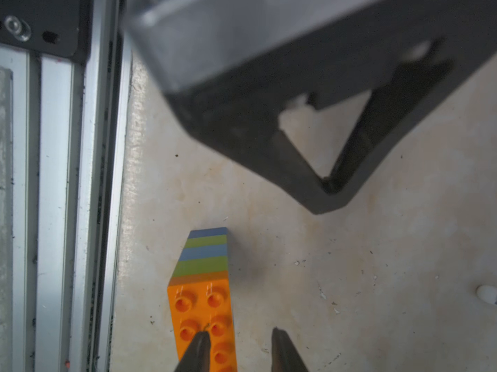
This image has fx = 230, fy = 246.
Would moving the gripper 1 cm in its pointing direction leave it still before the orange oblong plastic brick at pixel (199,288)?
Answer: Yes
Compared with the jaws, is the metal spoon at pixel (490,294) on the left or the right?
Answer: Right
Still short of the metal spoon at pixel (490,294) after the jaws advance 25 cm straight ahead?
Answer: No
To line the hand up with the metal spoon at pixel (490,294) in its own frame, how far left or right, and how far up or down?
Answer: Right by 24.2 cm and down by 8.8 cm
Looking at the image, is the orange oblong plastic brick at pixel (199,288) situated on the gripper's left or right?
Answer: Left
